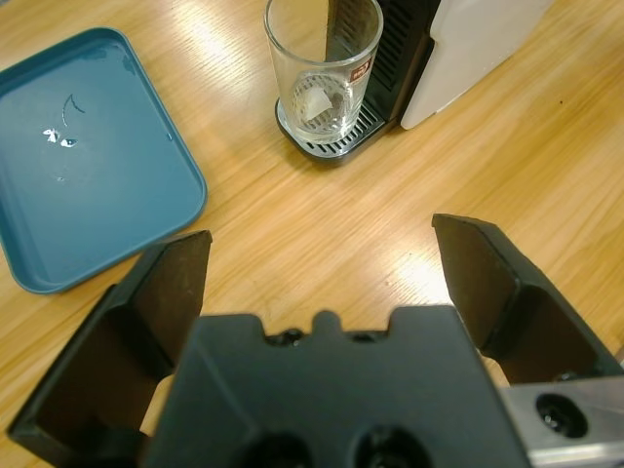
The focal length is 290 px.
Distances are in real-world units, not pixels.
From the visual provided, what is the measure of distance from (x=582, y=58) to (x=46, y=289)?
0.59 meters

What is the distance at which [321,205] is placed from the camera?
0.26 m

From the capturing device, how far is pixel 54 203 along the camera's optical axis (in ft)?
0.82

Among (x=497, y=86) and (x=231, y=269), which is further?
(x=497, y=86)

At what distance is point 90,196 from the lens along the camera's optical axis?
253 millimetres

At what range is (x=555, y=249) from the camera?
0.26 metres

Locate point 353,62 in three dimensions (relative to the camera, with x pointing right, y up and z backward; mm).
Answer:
(21, 111, -170)

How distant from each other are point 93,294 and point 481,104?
0.40 meters

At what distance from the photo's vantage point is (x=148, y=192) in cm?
25.6

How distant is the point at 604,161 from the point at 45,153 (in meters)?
0.54

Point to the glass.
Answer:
(322, 73)

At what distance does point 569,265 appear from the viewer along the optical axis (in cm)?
26.0

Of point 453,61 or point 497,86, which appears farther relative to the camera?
point 497,86

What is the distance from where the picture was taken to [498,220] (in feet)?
0.88

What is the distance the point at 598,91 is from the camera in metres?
0.31

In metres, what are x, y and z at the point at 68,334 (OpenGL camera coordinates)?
(-0.199, -0.066, -0.228)

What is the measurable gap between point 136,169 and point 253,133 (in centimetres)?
11.0

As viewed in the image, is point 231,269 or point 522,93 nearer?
point 231,269
